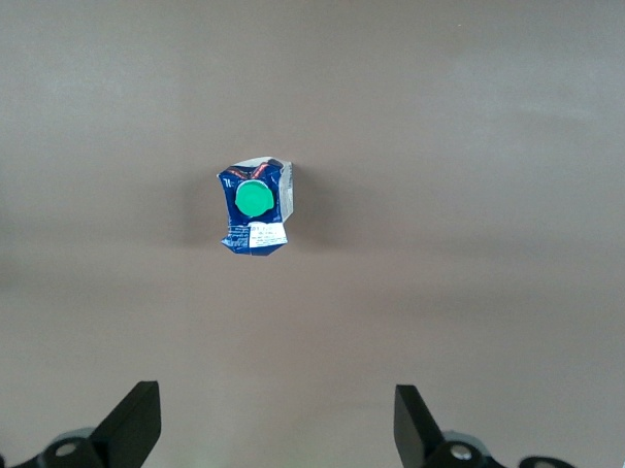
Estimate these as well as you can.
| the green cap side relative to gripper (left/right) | left |
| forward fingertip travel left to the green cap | 21.1 cm |
